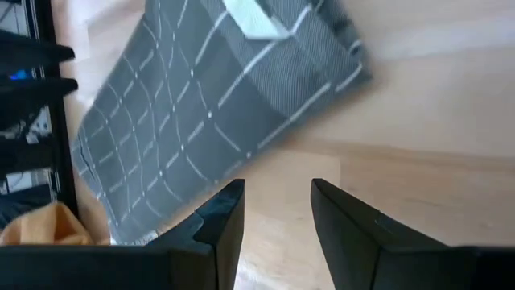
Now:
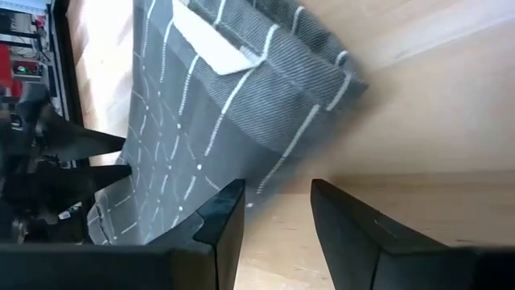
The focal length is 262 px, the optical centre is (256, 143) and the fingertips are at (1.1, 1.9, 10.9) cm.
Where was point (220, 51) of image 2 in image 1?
[251, 15]
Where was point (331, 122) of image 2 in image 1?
[336, 99]
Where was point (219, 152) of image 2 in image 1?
[233, 106]
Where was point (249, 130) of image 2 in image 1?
[265, 94]
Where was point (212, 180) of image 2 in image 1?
[221, 129]
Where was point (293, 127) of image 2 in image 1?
[304, 98]
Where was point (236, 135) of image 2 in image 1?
[252, 96]
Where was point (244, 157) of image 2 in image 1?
[255, 116]
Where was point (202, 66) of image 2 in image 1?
[230, 24]
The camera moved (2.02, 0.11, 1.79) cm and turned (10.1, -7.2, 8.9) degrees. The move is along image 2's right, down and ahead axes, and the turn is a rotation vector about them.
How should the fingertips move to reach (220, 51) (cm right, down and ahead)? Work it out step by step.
Match in image 1: (251, 15)
Lens distortion: small
Without the rotation = (251, 15) rotated by (-10.1, 7.2, -8.9) degrees = (268, 68)
Disparity in x = 268 − 220 = 48 px
Pixels from centre = 268 − 256 = 12 px
Depth = (focal length × move right − pixels from centre × move ahead) / disparity = (262 × 2.02 − 12 × 1.79) / 48 = (529.24 − 21.48) / 48 = 507.76 / 48 = 10.6 cm
Right of the camera = (x − centre x) × depth / focal length = (220 − 256) × 10.6 / 262 = -1.5 cm
Down from the camera = (y − centre y) × depth / focal length = (51 − 143) × 10.6 / 262 = -3.7 cm
Offset = (right, down, depth) − fingertips = (-1.5, -3.7, 10.6) − (1.1, 1.9, 10.9) = (-2.6, -5.6, -0.3) cm
Between the fingers? no
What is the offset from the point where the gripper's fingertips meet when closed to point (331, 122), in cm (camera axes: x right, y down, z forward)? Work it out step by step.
Match in image 1: (336, 99)
Lens distortion: small
Without the rotation = (336, 99) rotated by (-10.1, 7.2, -8.9) degrees = (367, 130)
Disparity in x = 367 − 331 = 36 px
Pixels from centre = 367 − 256 = 111 px
Depth = (focal length × move right − pixels from centre × move ahead) / disparity = (262 × 2.02 − 111 × 1.79) / 36 = (529.24 − 198.69) / 36 = 330.55 / 36 = 9.2 cm
Right of the camera = (x − centre x) × depth / focal length = (331 − 256) × 9.2 / 262 = 2.6 cm
Down from the camera = (y − centre y) × depth / focal length = (122 − 143) × 9.2 / 262 = -0.7 cm
Offset = (right, down, depth) − fingertips = (2.6, -0.7, 9.2) − (1.1, 1.9, 10.9) = (1.5, -2.6, -1.7) cm
Between the fingers? no
